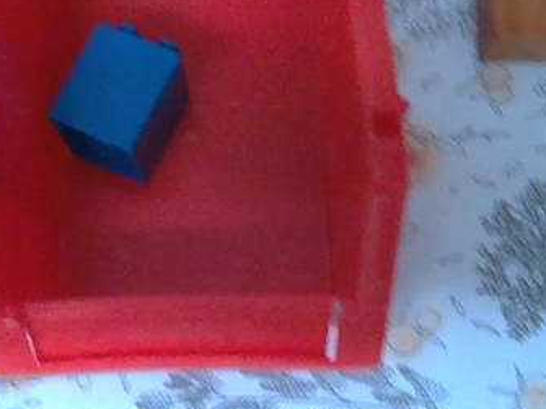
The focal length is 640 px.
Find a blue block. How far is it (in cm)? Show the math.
Pixel: (119, 106)
Opposite edges: (92, 160), (152, 41)
Apparent size = sqrt((152 - 92)^2 + (160 - 41)^2) = 133 px
Real size: about 4.6 cm
Distance from the camera = focal length * real size / apparent size = 640 * 4.6 / 133 = 22.1 cm
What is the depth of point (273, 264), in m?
0.23
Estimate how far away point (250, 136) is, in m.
0.24
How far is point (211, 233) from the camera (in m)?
0.23
